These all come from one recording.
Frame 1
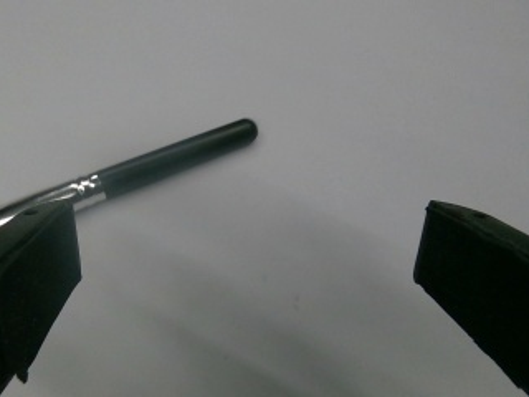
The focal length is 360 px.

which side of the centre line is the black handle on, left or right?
left
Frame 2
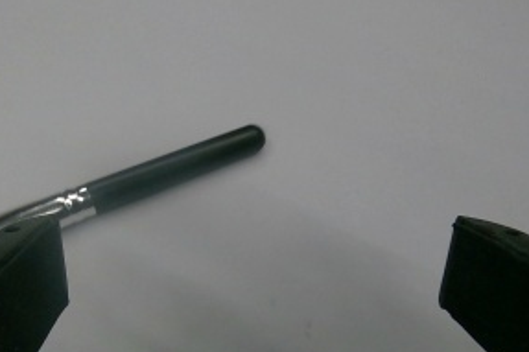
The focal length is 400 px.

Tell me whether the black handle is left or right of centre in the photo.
left
